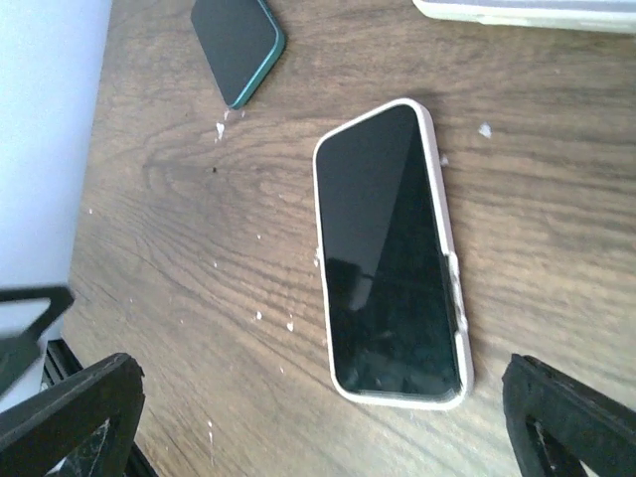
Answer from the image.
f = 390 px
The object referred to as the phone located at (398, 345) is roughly 15.2 cm long.
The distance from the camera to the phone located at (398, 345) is 18.9 cm.
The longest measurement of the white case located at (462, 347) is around 15.4 cm.
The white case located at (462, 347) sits 17.1 cm from the camera.
